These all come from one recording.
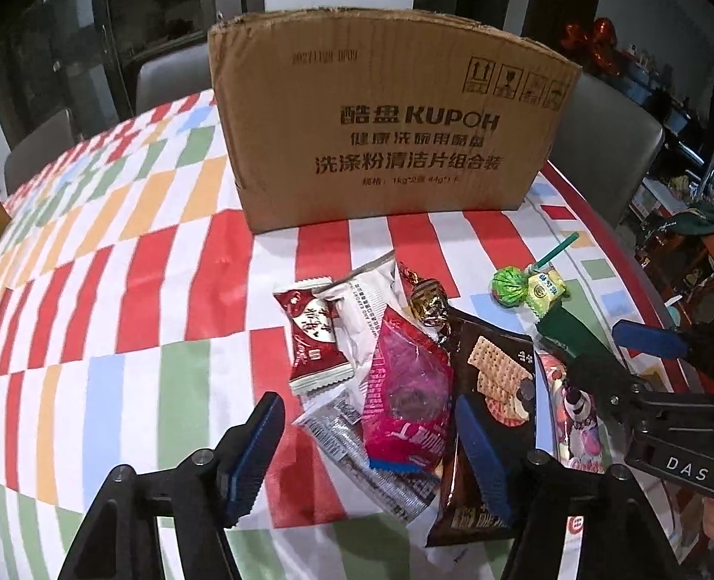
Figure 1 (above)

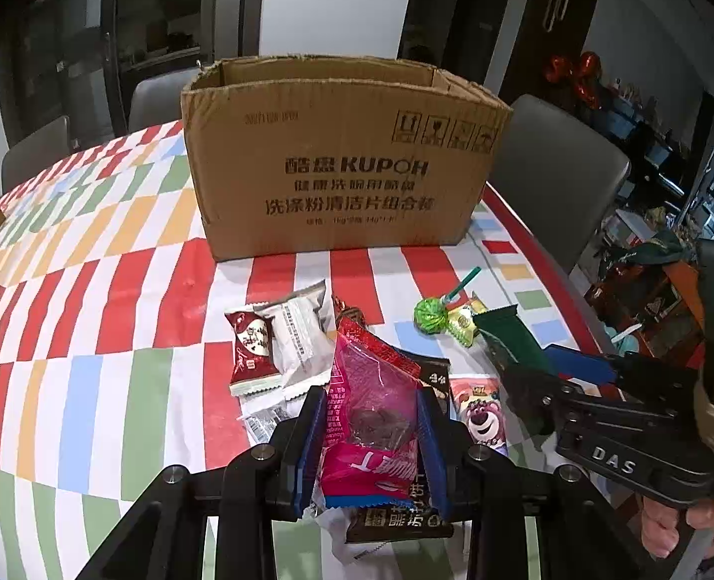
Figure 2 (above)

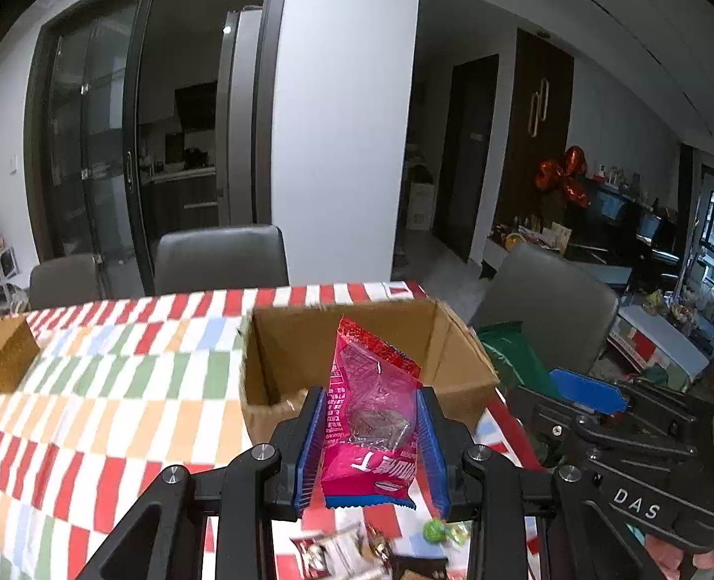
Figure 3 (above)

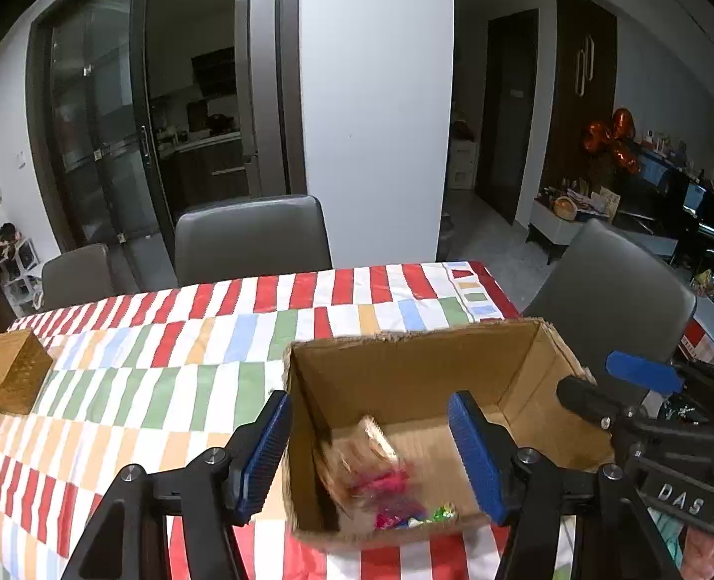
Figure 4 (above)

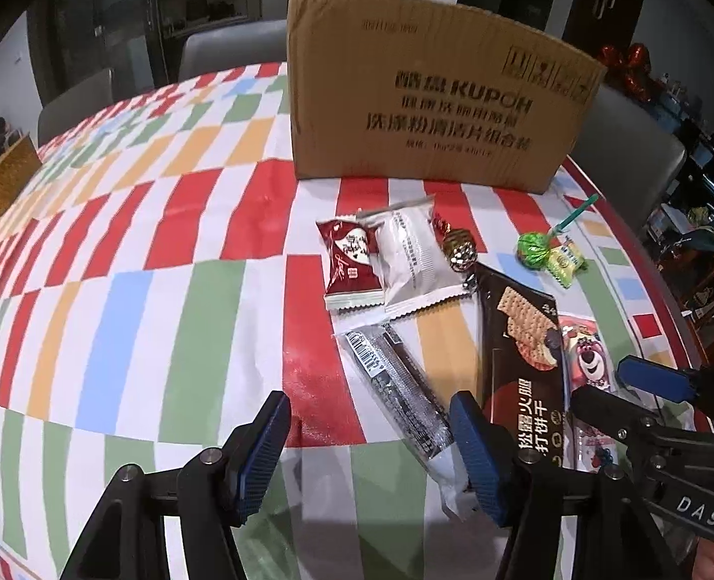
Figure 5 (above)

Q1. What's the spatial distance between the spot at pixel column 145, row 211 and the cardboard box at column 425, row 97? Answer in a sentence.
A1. The spot at pixel column 145, row 211 and the cardboard box at column 425, row 97 are 23.3 cm apart.

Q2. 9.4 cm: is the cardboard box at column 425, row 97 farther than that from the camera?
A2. yes

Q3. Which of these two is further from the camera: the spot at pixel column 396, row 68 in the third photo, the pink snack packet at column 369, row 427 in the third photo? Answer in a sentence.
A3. Of the spot at pixel column 396, row 68 in the third photo and the pink snack packet at column 369, row 427 in the third photo, the camera is farther from the spot at pixel column 396, row 68 in the third photo.

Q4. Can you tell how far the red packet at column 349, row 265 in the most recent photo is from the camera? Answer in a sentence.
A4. In camera coordinates, the red packet at column 349, row 265 in the most recent photo has a depth of 15.8 cm.

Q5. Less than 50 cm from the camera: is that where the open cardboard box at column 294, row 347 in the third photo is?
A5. yes

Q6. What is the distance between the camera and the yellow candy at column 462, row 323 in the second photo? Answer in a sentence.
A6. Measured from the camera, the yellow candy at column 462, row 323 in the second photo is 22.1 cm away.

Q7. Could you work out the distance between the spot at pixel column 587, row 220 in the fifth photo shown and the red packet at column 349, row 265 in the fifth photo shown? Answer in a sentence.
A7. In the real scene, the spot at pixel column 587, row 220 in the fifth photo shown and the red packet at column 349, row 265 in the fifth photo shown are separated by 25.0 cm, point to point.

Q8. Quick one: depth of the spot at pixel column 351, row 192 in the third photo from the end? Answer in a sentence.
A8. The z-distance from the camera to the spot at pixel column 351, row 192 in the third photo from the end is 135.8 cm.

